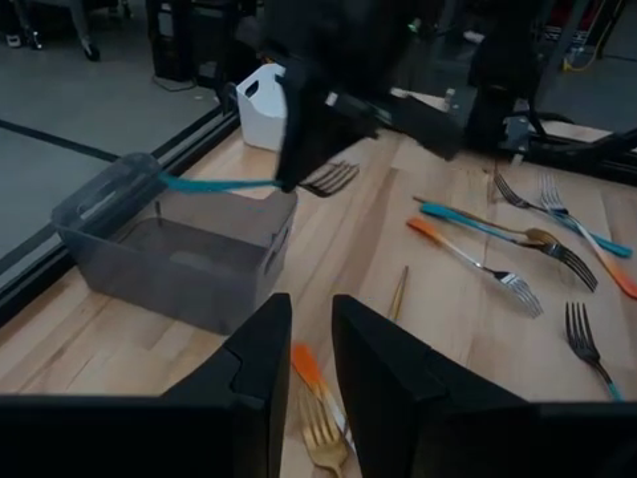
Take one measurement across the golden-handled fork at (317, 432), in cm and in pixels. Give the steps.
Real span: about 2.6 cm
Edges: (304, 439), (335, 424)
Span in pixels = sqrt((335 - 304)^2 + (439 - 424)^2) = 34 px
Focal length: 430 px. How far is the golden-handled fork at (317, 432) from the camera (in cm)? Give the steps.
Distance from the camera = focal length * real span / span in pixels = 430 * 2.6 / 34 = 32.9 cm
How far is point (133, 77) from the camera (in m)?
2.986
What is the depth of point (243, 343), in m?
0.077
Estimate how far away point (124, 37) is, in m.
3.586
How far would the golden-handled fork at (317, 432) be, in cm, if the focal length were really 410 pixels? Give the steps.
Distance from the camera = focal length * real span / span in pixels = 410 * 2.6 / 34 = 31.4 cm
